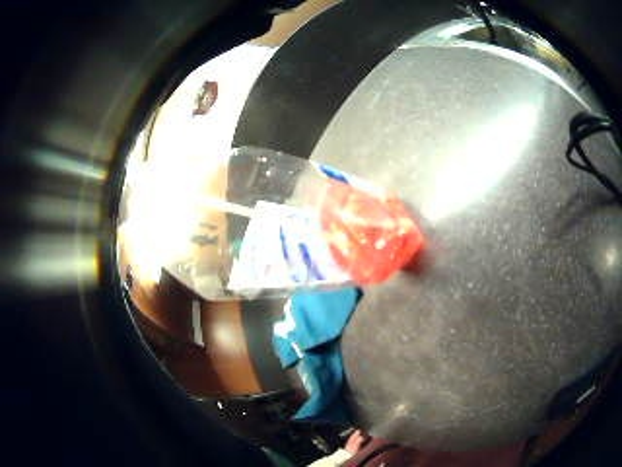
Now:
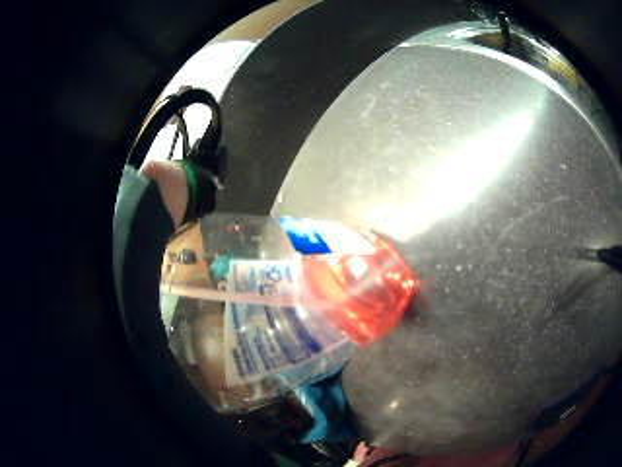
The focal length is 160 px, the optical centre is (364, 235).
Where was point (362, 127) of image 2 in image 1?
[369, 116]
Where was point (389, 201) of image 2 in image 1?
[387, 165]
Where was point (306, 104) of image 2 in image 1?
[322, 101]
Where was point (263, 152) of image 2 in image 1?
[285, 142]
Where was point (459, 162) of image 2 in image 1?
[439, 129]
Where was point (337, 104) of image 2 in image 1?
[349, 100]
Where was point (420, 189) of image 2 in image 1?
[410, 152]
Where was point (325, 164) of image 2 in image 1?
[339, 148]
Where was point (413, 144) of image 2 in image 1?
[405, 123]
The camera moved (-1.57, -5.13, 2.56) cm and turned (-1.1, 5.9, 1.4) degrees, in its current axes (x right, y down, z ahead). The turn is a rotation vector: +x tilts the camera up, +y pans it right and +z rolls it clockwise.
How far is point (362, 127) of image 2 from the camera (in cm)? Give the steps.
In image 1: (369, 116)
Lens distortion: too large to triangulate
Estimated depth ≈ 17.2 cm
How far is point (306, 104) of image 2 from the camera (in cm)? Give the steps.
In image 1: (322, 101)
Lens distortion: too large to triangulate
Estimated depth ≈ 20.9 cm
